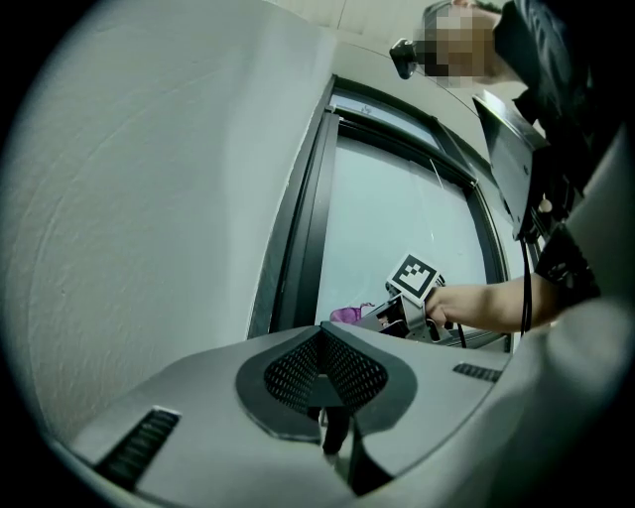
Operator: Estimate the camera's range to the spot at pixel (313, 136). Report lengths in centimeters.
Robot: Around 35.7 cm
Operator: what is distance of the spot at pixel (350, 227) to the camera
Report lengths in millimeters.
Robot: Around 392 mm
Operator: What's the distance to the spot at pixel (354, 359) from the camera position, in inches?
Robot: Around 2.8 in
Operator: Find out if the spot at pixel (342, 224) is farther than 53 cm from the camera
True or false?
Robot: False
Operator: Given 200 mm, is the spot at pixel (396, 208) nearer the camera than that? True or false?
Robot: False
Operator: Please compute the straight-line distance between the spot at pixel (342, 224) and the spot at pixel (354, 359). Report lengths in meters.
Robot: Around 0.351 m
